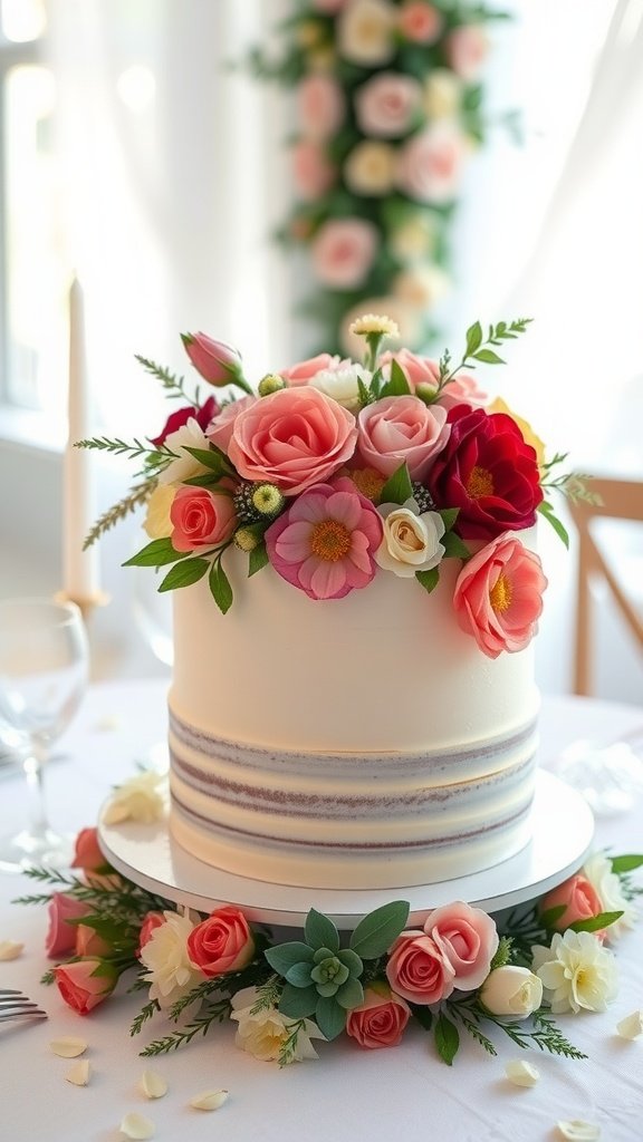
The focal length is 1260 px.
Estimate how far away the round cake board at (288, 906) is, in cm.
91.7
